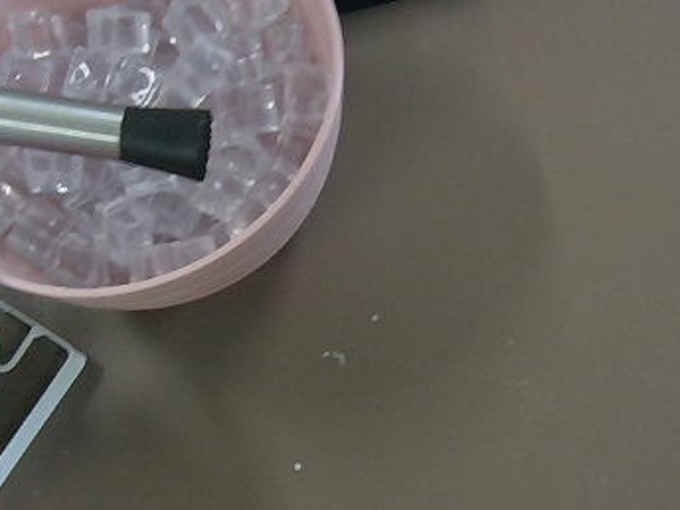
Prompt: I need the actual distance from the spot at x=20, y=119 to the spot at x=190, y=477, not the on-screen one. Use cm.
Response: About 17.5 cm.

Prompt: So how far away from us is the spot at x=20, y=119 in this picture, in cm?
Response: Approximately 38.5 cm.

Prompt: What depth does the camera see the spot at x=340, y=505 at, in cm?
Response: Looks like 40.4 cm.

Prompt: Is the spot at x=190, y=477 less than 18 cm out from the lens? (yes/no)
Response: no

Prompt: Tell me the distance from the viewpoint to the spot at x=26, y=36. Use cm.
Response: Close to 44.2 cm.

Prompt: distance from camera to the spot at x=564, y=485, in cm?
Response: 39.1 cm or so.

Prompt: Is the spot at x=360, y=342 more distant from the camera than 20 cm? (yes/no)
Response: yes

